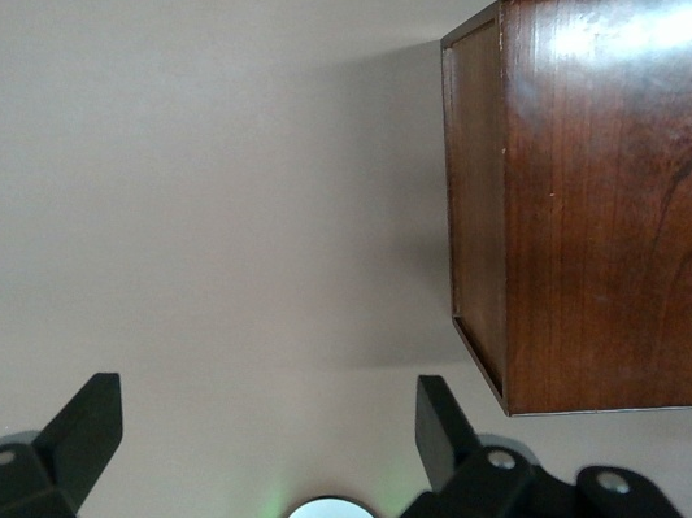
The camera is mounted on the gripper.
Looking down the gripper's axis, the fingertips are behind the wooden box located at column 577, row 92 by 22.7 cm.
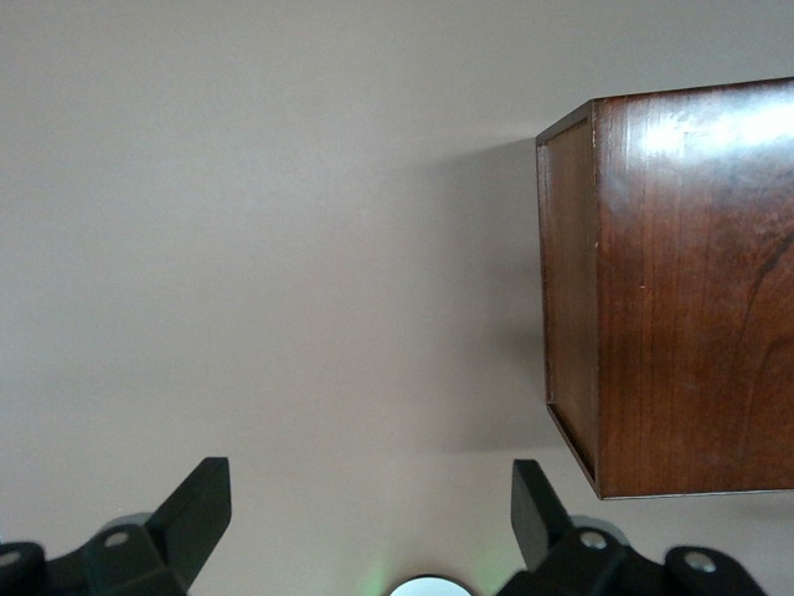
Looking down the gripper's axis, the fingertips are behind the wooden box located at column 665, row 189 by 22.5 cm.
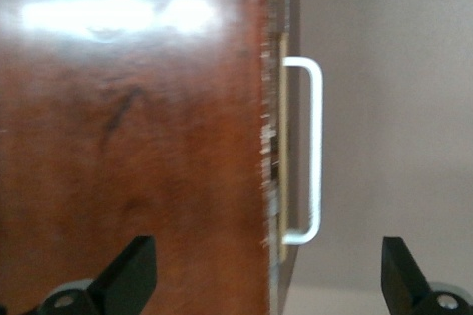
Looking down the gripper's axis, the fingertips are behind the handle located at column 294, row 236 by 18.4 cm.
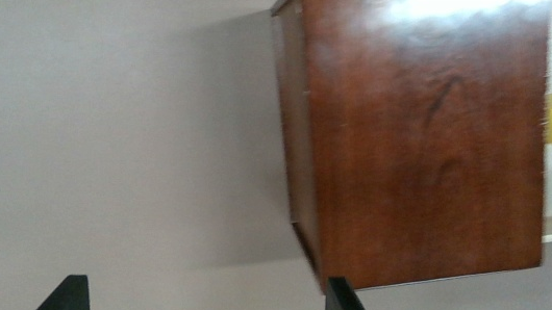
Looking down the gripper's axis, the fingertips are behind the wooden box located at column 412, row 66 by 26.0 cm.
